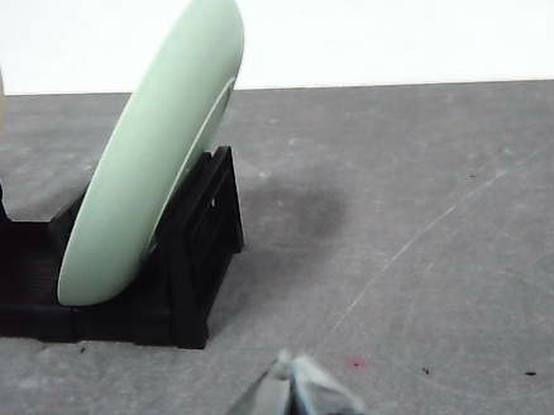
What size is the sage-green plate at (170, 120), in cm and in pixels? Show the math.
Real span ≈ 17.7 cm
Edges: (65, 303), (236, 6)
Span in pixels = √((236 − 65)² + (303 − 6)²) = 343 px
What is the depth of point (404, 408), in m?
0.28
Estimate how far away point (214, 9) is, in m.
0.27
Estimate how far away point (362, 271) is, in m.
0.39
